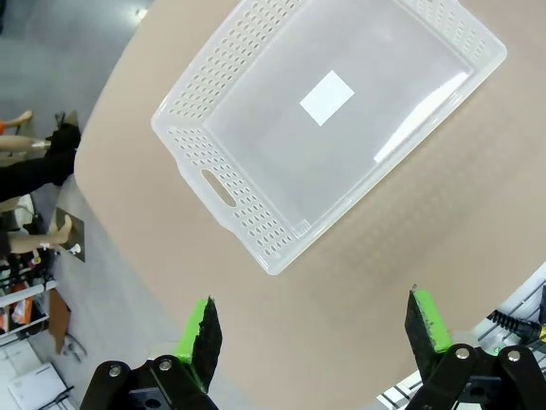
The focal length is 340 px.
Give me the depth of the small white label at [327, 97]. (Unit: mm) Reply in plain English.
The camera is separated from the small white label at [327, 97] by 346 mm.

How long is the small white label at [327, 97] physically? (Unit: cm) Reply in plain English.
Based on the photo, the length of the small white label at [327, 97] is estimated at 5.1 cm.

